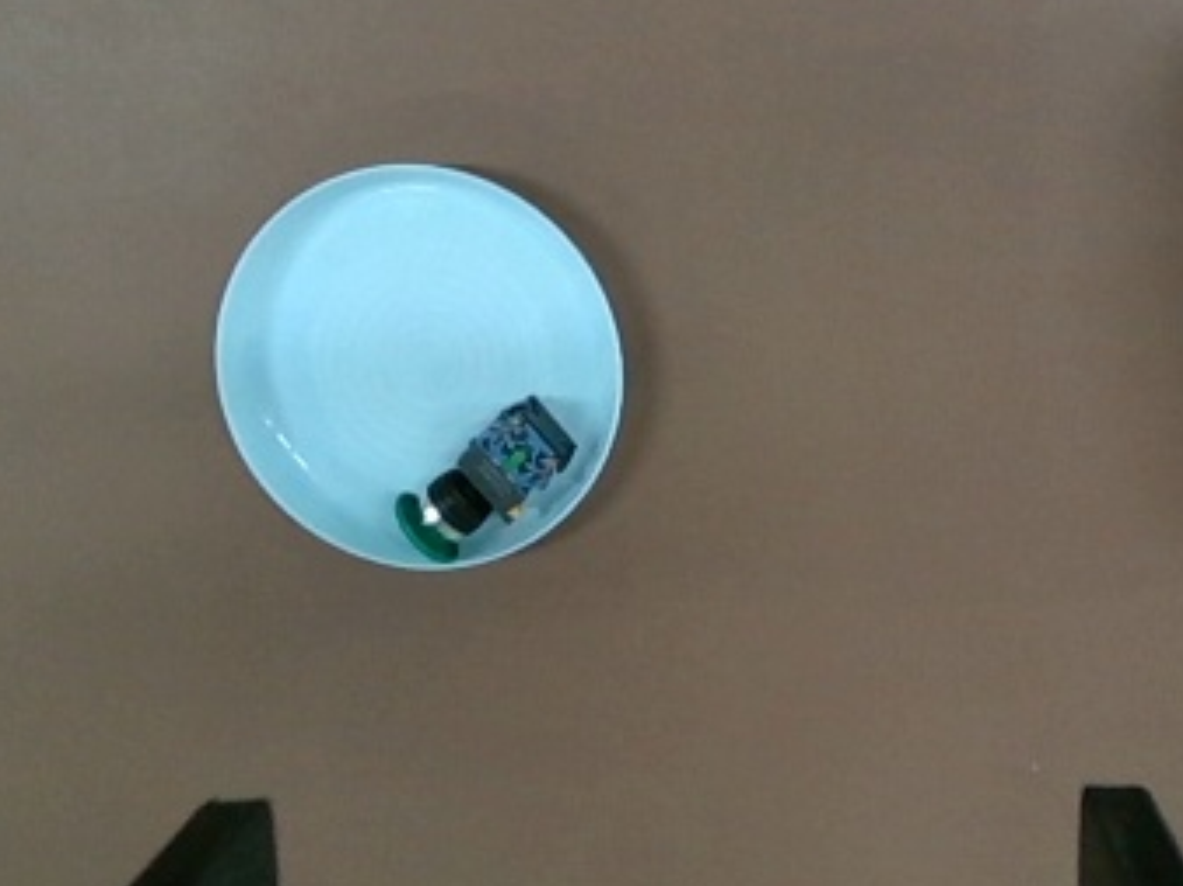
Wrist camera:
Query: The light blue plate at column 407, row 299: how wide, in inches? Number only.
Result: 7.2
Query: How much distance separates the camera from the light blue plate at column 407, row 299, in inches? Number only.
Result: 24.1
